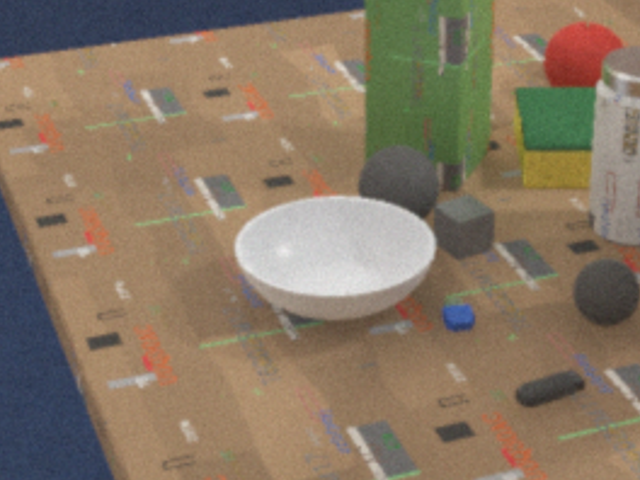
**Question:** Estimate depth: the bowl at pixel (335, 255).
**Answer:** About 114.3 cm

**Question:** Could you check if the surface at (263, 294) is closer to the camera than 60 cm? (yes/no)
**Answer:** No

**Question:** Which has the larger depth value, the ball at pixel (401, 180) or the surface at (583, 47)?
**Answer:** The surface at (583, 47)

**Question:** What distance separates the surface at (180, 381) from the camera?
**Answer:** About 102.8 cm

